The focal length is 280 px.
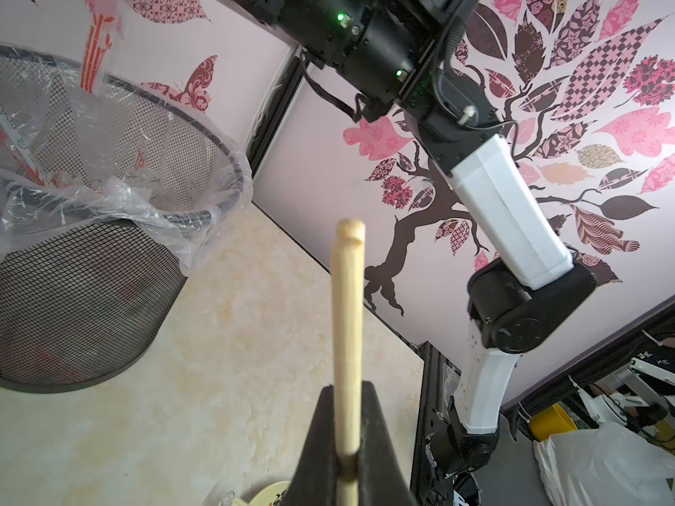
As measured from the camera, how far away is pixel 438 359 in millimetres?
822

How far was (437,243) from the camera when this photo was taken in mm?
763

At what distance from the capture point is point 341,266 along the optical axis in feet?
0.170

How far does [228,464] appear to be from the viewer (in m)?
0.372

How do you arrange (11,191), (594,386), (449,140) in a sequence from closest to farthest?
(11,191)
(449,140)
(594,386)

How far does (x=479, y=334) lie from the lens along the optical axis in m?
0.386

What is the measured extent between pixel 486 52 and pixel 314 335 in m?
0.692

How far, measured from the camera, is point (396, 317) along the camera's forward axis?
0.876m

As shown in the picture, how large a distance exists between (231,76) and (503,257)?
0.653 metres

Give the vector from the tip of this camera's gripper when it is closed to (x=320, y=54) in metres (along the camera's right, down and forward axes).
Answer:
(-0.015, -0.189, 0.114)

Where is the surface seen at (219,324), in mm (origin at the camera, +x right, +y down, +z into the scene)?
(-206, 116, 502)

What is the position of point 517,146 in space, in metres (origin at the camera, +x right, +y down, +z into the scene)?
(0.413, -0.228, 0.634)

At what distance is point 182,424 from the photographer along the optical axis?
373 millimetres

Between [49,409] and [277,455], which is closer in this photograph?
[49,409]

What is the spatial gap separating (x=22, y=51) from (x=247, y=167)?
21.3 centimetres

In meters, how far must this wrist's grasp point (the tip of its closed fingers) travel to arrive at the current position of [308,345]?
0.509

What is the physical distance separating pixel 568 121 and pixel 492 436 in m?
0.606

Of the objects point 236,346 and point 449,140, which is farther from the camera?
point 236,346

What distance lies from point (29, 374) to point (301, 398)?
1.118ft

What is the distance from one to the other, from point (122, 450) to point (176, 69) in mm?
564

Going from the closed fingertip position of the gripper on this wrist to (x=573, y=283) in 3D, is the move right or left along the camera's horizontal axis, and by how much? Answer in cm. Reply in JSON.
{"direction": "right", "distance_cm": 25.0}

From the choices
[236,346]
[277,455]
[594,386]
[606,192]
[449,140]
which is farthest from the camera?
[594,386]

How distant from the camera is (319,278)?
77.2 centimetres

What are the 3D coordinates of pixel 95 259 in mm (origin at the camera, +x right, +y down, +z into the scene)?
(-196, 5, 233)

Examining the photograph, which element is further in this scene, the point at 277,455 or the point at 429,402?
the point at 429,402

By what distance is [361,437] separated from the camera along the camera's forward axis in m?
0.071

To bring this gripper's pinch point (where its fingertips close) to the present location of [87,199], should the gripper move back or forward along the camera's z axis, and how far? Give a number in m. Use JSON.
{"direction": "forward", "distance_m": 0.080}
